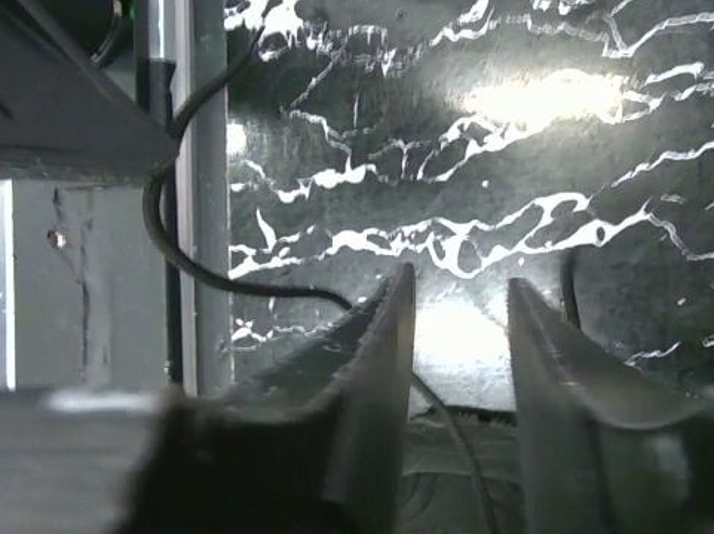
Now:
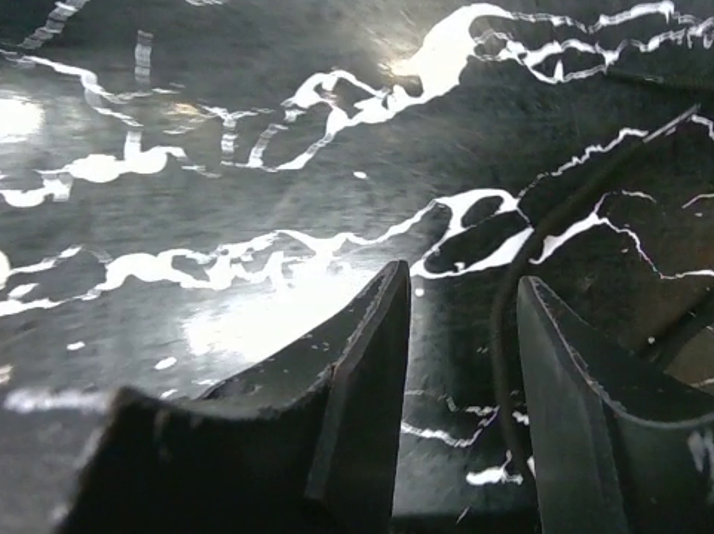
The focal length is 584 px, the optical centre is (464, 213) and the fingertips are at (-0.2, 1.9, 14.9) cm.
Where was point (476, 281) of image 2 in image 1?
[559, 256]
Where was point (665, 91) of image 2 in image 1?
[694, 127]
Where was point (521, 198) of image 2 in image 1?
[590, 200]
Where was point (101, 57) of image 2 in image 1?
[333, 110]
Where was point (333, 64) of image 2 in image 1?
[470, 112]
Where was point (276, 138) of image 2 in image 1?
[434, 160]
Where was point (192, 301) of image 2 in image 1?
[380, 262]
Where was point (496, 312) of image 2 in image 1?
[571, 277]
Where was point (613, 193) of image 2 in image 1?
[655, 198]
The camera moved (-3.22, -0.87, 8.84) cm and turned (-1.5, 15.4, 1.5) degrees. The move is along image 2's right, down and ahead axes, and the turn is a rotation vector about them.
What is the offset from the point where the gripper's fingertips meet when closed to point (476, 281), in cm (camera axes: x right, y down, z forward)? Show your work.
Match in image 1: (559, 256)
Lens distortion: small
Corrected for the turn = (559, 256) rotated by (1.5, -15.4, -1.5) degrees = (402, 240)
Shift in x = 402 - 476 = -74 px
Pixels from centre = 402 - 464 = -62 px
Depth = (focal length × move right - pixels from centre × move ahead) / shift = (584 × (-3.22) - (-62) × 8.84) / (-74) = (-1880.48 - (-548.08)) / (-74) = -1332.4 / (-74) = 18.0 cm
Right of the camera = (x - centre x) × depth / focal length = (476 - 464) × 18.0 / 584 = 0.4 cm
Down from the camera = (y - centre y) × depth / focal length = (281 - 213) × 18.0 / 584 = 2.1 cm
Offset = (right, down, depth) - fingertips = (0.4, 2.1, 18.0) - (-0.2, 1.9, 14.9) = (0.6, 0.2, 3.1) cm
Is that point where the fingertips would close? no
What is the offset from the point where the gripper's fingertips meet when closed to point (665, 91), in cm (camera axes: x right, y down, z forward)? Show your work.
Match in image 1: (694, 127)
Lens distortion: small
Corrected for the turn = (694, 127) rotated by (1.5, -15.4, -1.5) degrees = (525, 114)
Shift in x = 525 - 665 = -140 px
Pixels from centre = 525 - 464 = 61 px
Depth = (focal length × move right - pixels from centre × move ahead) / shift = (584 × (-3.22) - 61 × 8.84) / (-140) = (-1880.48 - 539.24) / (-140) = -2419.72 / (-140) = 17.3 cm
Right of the camera = (x - centre x) × depth / focal length = (665 - 464) × 17.3 / 584 = 6.0 cm
Down from the camera = (y - centre y) × depth / focal length = (91 - 213) × 17.3 / 584 = -3.6 cm
Offset = (right, down, depth) - fingertips = (6.0, -3.6, 17.3) - (-0.2, 1.9, 14.9) = (6.2, -5.5, 2.4) cm
Is that point where the fingertips would close? no
